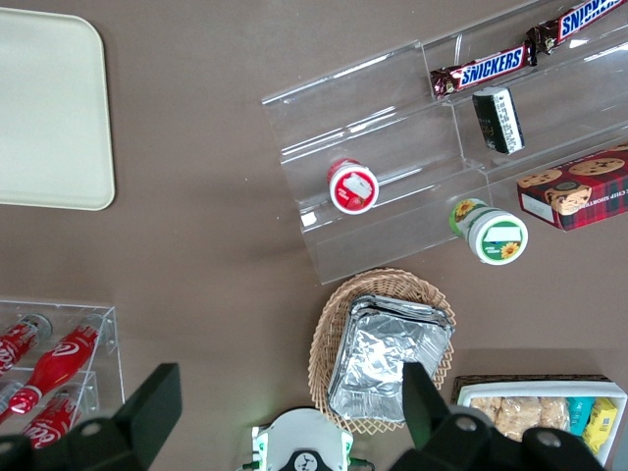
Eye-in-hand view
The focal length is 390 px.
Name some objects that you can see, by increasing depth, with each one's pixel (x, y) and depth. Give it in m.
1. white plastic jar: [497, 236]; 0.378 m
2. white plastic jar: [353, 187]; 0.414 m
3. small black box: [496, 111]; 0.420 m
4. chocolate bar: [451, 79]; 0.471 m
5. foil-wrapped package: [381, 334]; 0.565 m
6. clear plastic tray: [427, 154]; 0.574 m
7. round wicker basket: [397, 284]; 0.619 m

